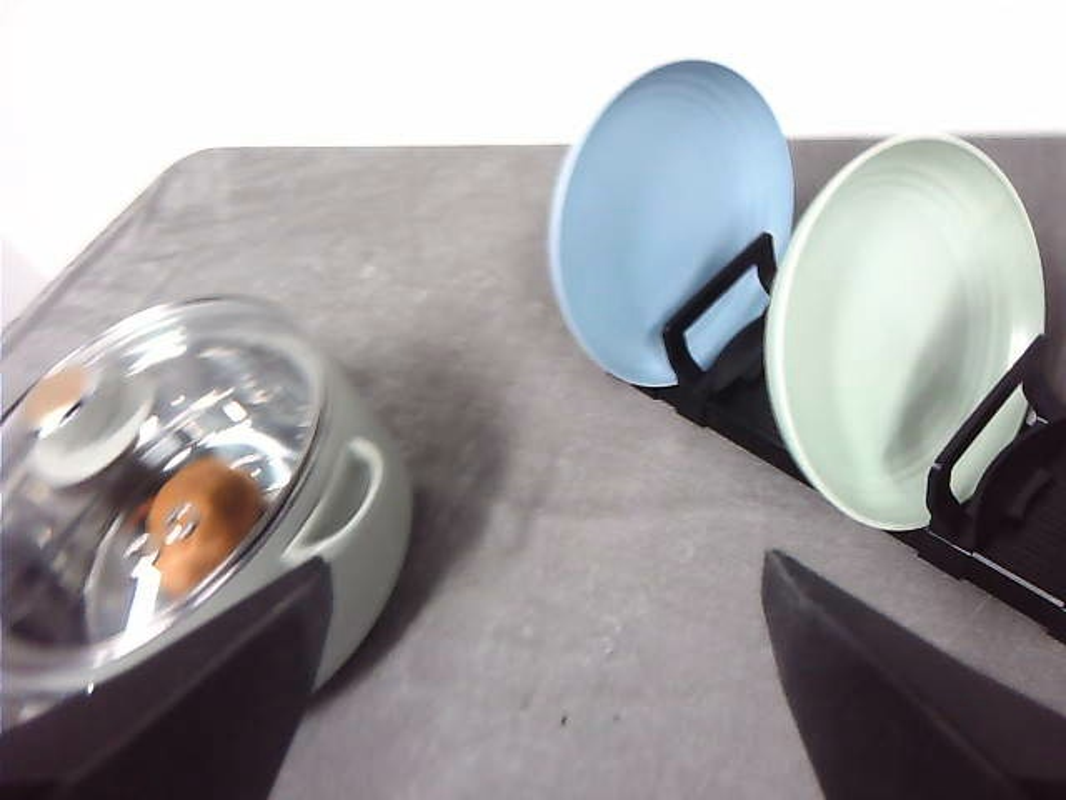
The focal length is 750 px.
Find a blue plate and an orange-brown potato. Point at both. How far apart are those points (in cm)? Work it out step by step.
Blue plate: pixel (678, 175), depth ≈ 48.7 cm
Orange-brown potato: pixel (224, 499), depth ≈ 45.7 cm
Offset across the image ≈ 34.7 cm
Depth offset = 48.7 − 45.7 = 3.0 cm
Distance = √(offset across the image² + depth offset²) = √(34.7² + 3.0²) = 34.8 cm
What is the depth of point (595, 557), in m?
0.47
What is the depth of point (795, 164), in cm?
65.5
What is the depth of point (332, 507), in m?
0.40
